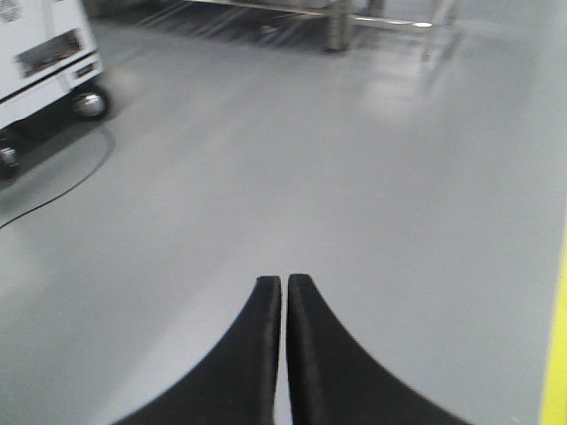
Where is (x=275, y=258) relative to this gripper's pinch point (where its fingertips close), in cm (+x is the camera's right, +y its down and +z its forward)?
(-2.4, 15.4, 122.4)

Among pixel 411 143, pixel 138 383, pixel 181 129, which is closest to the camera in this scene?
pixel 138 383

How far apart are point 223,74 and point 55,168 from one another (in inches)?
40.32

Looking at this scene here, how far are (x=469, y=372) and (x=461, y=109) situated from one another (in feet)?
4.152

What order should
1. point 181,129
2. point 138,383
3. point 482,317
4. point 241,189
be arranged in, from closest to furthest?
1. point 138,383
2. point 482,317
3. point 241,189
4. point 181,129

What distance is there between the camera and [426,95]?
2.088 m

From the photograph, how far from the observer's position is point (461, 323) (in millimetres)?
1150

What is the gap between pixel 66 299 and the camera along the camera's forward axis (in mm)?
1275

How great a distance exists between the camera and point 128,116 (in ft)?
6.831

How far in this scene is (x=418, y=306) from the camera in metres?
1.193

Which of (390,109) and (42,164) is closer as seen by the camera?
(42,164)

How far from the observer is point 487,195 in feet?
5.009

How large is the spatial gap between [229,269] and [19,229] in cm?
76.8

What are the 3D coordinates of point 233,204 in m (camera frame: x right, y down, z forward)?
(-0.176, 0.024, 1.563)

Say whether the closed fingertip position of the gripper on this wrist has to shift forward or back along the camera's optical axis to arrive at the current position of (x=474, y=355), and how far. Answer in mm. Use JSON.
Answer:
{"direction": "forward", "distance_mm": 959}

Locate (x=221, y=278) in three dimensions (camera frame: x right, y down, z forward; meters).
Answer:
(-0.180, 0.238, 1.297)

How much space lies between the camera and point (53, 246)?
56.88 inches

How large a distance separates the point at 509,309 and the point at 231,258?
79.0cm

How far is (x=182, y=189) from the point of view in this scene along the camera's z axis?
1653mm

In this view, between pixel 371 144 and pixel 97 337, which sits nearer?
pixel 97 337

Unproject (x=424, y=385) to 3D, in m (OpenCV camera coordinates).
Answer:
(0.330, 0.436, 1.027)

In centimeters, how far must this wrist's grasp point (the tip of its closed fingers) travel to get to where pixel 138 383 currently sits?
108.3

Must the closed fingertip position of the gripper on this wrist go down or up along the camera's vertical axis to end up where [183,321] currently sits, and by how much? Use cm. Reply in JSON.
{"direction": "down", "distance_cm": 30.5}

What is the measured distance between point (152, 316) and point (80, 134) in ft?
3.650

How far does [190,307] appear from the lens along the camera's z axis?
1221mm

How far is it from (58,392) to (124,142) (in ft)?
3.674

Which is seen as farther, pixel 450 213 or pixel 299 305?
pixel 450 213
